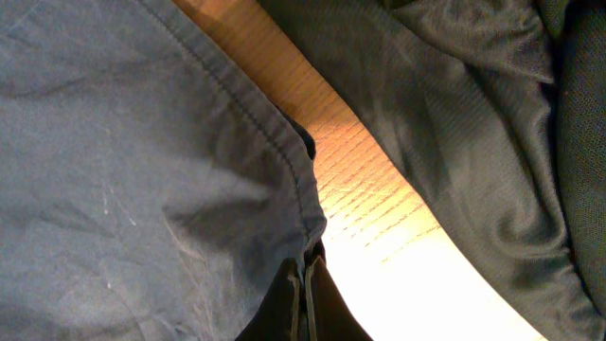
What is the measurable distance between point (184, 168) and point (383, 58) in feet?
0.403

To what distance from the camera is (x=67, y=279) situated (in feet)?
0.675

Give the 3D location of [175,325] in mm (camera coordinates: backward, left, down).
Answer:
(-202, 83, 104)

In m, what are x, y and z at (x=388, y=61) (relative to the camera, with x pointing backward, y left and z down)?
(-0.145, -0.042, -0.051)

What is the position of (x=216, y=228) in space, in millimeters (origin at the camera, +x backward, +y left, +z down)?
(-183, 50, 36)

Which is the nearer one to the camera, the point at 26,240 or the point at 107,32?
the point at 107,32

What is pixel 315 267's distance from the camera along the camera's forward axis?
0.082 m

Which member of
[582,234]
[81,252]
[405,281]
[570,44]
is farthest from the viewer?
[81,252]

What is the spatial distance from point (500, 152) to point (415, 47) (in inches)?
2.39

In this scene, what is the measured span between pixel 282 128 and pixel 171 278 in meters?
0.121

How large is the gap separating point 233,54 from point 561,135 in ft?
0.500

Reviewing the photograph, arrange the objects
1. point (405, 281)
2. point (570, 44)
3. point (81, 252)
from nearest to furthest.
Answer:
point (570, 44) < point (405, 281) < point (81, 252)

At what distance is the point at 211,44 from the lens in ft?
0.537

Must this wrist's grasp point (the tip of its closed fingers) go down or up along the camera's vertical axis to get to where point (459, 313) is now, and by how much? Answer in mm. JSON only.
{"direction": "down", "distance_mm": 51}

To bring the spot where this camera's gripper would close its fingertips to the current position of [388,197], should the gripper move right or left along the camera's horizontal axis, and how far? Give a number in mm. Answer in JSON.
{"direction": "right", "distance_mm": 50}

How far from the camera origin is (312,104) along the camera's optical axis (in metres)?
0.167

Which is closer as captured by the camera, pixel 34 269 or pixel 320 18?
pixel 320 18

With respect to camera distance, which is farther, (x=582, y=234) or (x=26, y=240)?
(x=26, y=240)

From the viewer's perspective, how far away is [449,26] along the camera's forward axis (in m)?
0.115

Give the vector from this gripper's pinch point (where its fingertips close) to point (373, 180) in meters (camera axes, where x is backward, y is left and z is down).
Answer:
(-0.077, -0.041, -0.029)

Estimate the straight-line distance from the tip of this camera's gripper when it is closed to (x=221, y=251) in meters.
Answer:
0.103

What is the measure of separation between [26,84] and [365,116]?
0.196 meters

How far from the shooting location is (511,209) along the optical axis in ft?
0.478

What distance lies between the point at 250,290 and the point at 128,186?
0.097 metres

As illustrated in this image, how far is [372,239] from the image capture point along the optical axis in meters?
0.178

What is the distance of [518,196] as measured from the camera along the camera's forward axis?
142 mm

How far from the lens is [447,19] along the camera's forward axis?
114 millimetres
